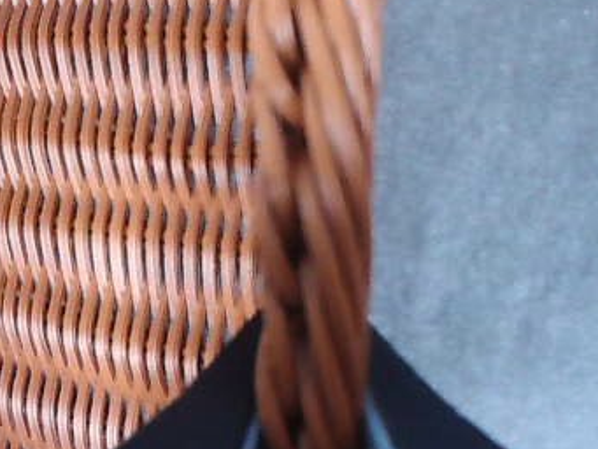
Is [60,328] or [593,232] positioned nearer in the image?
[60,328]

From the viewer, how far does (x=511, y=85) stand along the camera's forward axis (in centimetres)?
22.8

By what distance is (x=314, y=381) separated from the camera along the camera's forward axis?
9.4 cm

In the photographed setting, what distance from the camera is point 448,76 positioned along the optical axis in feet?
0.76

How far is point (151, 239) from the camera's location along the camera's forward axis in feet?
0.61

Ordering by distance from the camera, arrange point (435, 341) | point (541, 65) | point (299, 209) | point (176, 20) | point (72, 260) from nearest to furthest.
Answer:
point (299, 209) → point (176, 20) → point (72, 260) → point (541, 65) → point (435, 341)

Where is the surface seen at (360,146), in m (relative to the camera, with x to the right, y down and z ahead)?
(0.007, -0.009, 0.089)

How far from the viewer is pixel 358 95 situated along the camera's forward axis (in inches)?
3.46

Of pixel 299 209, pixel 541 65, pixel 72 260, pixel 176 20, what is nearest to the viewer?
pixel 299 209

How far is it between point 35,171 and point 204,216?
2.03 inches

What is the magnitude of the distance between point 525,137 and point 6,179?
14.5 centimetres

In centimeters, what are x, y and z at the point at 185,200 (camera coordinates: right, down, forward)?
(-2.6, -0.5, 18.0)

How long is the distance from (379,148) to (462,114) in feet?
0.09

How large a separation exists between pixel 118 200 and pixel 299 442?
0.11 metres

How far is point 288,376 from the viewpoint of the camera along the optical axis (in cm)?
9.4

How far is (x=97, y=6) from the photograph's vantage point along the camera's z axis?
18.7 centimetres

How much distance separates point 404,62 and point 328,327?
0.512 feet

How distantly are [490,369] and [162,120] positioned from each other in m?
0.13

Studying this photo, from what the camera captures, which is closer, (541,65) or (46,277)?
(46,277)

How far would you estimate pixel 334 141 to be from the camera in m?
0.09

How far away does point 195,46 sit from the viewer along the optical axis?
174mm

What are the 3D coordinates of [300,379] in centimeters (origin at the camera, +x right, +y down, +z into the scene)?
(0.0, 1.8, 9.4)

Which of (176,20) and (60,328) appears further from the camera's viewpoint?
(60,328)
